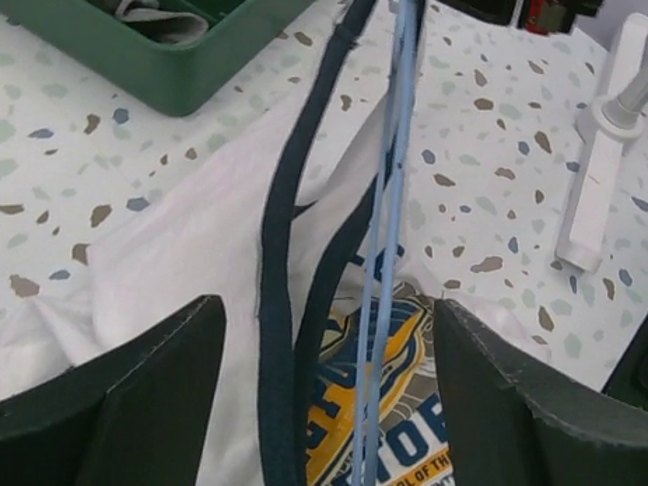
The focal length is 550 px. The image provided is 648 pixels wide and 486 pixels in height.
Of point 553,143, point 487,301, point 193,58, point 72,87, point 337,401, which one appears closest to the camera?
point 337,401

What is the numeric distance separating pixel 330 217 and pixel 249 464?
131mm

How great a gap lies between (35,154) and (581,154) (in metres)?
0.469

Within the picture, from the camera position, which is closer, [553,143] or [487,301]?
[487,301]

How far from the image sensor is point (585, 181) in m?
0.468

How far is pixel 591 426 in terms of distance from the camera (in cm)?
6.6

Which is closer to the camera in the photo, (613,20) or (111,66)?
(111,66)

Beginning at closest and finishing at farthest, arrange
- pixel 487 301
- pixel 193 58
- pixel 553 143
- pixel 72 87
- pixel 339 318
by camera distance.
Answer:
pixel 339 318 → pixel 193 58 → pixel 487 301 → pixel 72 87 → pixel 553 143

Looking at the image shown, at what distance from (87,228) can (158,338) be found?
0.301 m

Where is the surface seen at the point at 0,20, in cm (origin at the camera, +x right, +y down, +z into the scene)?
(-26.3, -18.1, 45.0)

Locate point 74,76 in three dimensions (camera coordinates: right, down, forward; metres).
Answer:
(-0.198, -0.133, 0.439)

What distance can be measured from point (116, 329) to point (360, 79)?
32.4cm

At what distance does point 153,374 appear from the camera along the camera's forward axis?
3.78 inches

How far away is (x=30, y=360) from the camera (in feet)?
0.967

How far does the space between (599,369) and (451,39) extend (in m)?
0.348

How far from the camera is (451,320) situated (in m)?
0.123

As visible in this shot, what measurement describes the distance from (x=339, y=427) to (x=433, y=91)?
1.106ft

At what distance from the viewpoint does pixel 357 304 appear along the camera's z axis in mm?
360

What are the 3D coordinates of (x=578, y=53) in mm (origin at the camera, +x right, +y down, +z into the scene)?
(285, -211, 584)

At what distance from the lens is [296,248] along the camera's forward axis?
30.4 cm

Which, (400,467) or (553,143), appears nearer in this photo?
(400,467)

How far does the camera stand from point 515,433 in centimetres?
7.5

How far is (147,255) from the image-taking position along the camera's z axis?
0.302 metres
